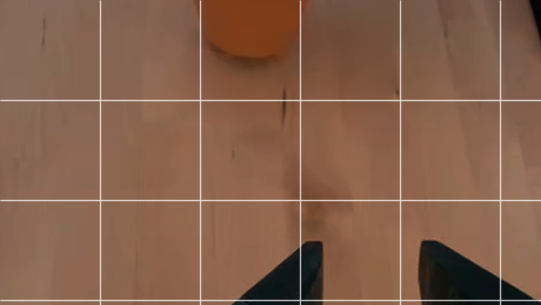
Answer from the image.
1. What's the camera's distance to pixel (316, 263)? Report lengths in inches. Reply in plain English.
Its depth is about 3.6 in.
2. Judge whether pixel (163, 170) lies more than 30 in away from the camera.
no
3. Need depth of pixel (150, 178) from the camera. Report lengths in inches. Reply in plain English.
Looks like 12.3 in.
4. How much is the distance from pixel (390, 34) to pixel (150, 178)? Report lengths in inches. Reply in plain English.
~8.6 in
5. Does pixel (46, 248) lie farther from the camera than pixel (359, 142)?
no
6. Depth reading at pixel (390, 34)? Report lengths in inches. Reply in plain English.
14.7 in from the camera.
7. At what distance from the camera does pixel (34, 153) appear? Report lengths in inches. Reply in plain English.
Roughly 12.3 in from the viewpoint.
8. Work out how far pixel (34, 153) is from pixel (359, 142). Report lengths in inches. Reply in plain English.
~8.5 in
